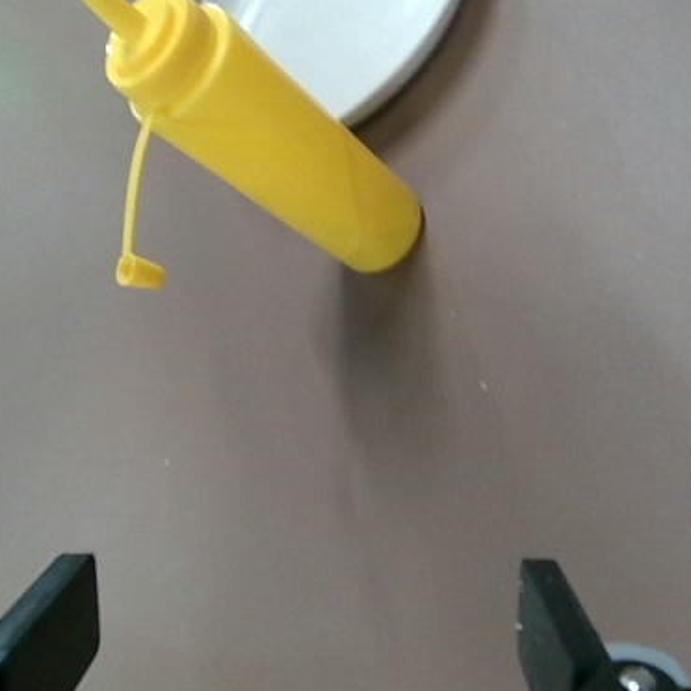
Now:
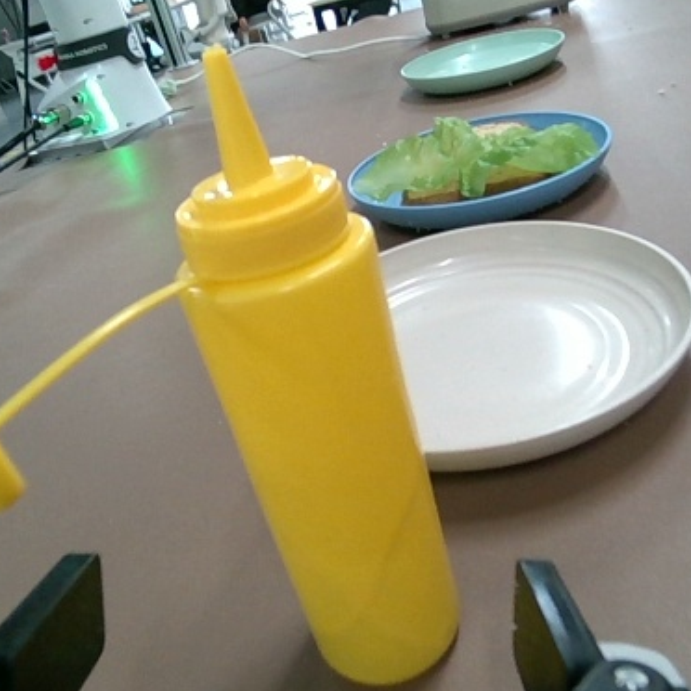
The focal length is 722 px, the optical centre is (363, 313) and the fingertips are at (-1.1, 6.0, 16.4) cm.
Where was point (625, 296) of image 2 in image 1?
out of view
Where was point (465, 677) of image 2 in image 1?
[438, 229]
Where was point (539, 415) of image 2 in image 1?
[400, 38]
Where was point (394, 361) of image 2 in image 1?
[289, 80]
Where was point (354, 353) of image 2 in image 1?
[267, 93]
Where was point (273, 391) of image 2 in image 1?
[237, 143]
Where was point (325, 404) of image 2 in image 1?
[270, 131]
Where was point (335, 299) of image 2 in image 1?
[237, 71]
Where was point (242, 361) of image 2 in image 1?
[208, 138]
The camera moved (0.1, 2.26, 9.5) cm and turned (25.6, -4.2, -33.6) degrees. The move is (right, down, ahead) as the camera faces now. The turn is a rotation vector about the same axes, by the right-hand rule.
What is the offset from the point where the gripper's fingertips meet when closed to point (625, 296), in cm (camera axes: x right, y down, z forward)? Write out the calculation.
In image 1: out of view, so can't triangulate
Depth: about 35.1 cm
Right of the camera = (x - centre x) * depth / focal length = (625 - 363) * 35.1 / 722 = 12.7 cm
Down from the camera = (y - centre y) * depth / focal length = (296 - 313) * 35.1 / 722 = -0.8 cm
Offset = (right, down, depth) - fingertips = (12.7, -0.8, 35.1) - (-1.1, 6.0, 16.4) = (13.8, -6.8, 18.7) cm
Between the fingers? no
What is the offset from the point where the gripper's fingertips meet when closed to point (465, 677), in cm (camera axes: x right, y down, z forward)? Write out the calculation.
In image 1: (438, 229)
Lens distortion: too large to triangulate
Depth: about 20.9 cm
Right of the camera = (x - centre x) * depth / focal length = (465 - 363) * 20.9 / 722 = 3.0 cm
Down from the camera = (y - centre y) * depth / focal length = (677 - 313) * 20.9 / 722 = 10.5 cm
Offset = (right, down, depth) - fingertips = (3.0, 10.5, 20.9) - (-1.1, 6.0, 16.4) = (4.1, 4.5, 4.5) cm
Between the fingers? no
